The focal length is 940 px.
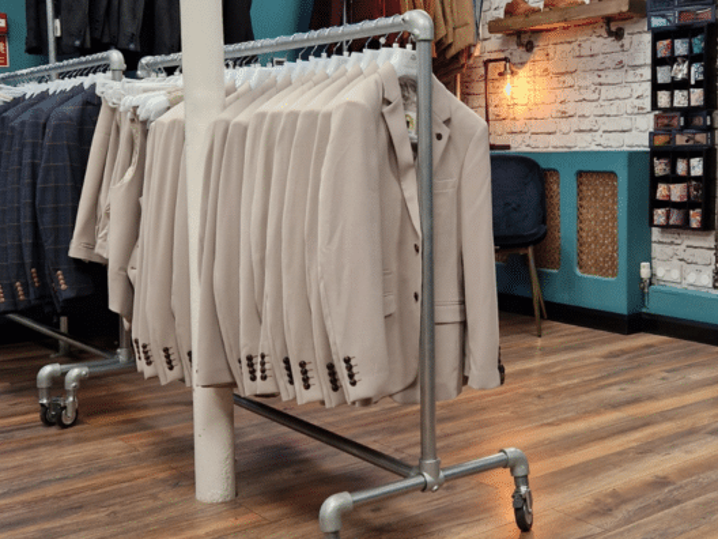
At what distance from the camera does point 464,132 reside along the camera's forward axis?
218cm

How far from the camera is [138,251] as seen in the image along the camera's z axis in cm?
264

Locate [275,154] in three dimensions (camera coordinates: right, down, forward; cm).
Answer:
(-19, -26, 211)

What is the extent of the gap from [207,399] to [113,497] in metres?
0.39

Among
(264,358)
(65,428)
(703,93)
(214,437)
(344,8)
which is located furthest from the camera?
(344,8)

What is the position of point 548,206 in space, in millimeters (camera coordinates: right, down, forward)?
(1043, -348, 5134)

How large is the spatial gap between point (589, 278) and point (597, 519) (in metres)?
2.70

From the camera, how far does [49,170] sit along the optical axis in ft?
10.5

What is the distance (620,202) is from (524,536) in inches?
110

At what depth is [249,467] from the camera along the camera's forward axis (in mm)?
2820

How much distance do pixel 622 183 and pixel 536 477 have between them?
239 cm

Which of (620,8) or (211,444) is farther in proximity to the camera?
(620,8)

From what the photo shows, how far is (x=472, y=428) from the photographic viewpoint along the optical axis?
3.16m

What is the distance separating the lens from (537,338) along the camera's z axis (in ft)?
15.3

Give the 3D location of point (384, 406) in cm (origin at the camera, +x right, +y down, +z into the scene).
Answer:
(9, 51, 348)

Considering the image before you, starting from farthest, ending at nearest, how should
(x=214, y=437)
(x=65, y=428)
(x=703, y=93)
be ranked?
(x=703, y=93) → (x=65, y=428) → (x=214, y=437)

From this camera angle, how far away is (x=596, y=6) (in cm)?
468

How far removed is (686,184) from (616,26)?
0.93 m

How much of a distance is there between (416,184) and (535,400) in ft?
5.32

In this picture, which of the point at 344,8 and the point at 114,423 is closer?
the point at 114,423

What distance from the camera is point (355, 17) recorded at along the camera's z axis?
17.7ft

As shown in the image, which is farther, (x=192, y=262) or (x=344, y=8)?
(x=344, y=8)

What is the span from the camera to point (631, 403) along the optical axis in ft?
11.2
